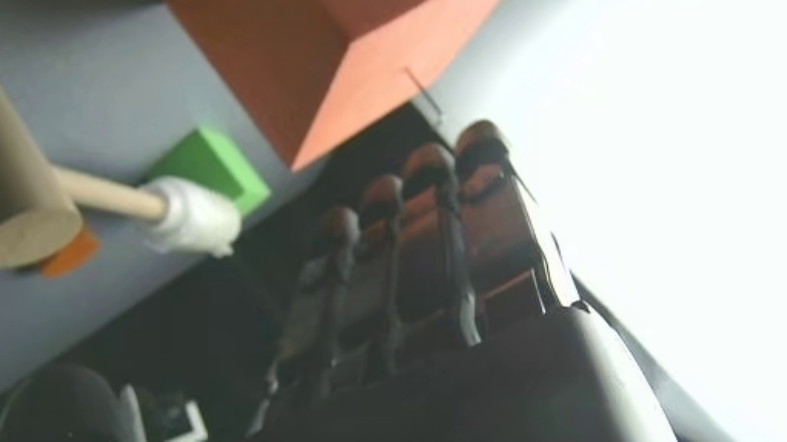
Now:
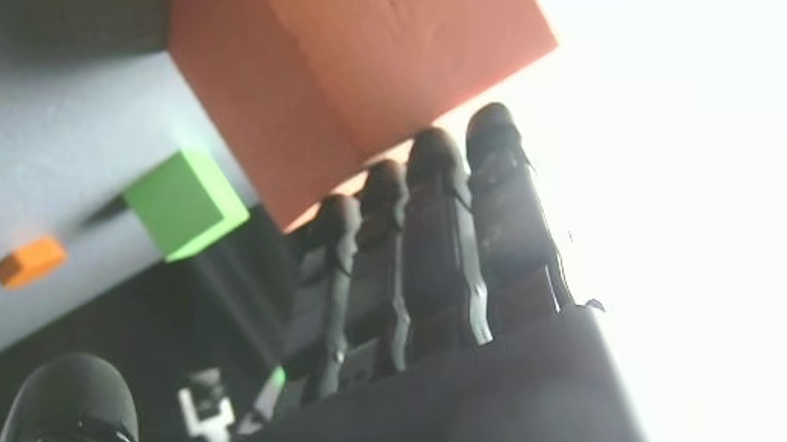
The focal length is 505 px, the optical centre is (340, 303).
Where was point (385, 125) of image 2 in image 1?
[372, 5]
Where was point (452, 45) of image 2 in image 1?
out of view
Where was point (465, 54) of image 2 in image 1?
out of view
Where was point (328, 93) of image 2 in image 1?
out of view
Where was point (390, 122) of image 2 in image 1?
[377, 2]
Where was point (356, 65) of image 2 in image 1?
out of view
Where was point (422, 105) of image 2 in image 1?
out of view
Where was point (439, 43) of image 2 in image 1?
out of view
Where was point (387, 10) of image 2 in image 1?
out of view
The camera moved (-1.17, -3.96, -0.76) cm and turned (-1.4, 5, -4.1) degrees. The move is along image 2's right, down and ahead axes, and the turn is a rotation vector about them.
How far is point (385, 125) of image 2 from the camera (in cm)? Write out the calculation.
Match in image 1: (372, 5)
Lens distortion: small
With the camera's turn undone = (372, 5) rotated by (1.4, -5, 4.1) degrees = (350, -9)
Shift in y = -9 − 125 = -134 px
Pixels from centre = -9 − 303 = -312 px
Depth = (focal length × move down − pixels from centre × move ahead) ÷ shift = (505 × (-3.96) − (-312) × (-0.76)) ÷ (-134) = (-1999.8 − 237.12) ÷ (-134) = -2236.92 ÷ (-134) = 16.7 cm
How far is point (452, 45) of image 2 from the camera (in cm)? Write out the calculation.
Match in image 1: out of view, so can't triangulate
Depth ≈ 18.2 cm
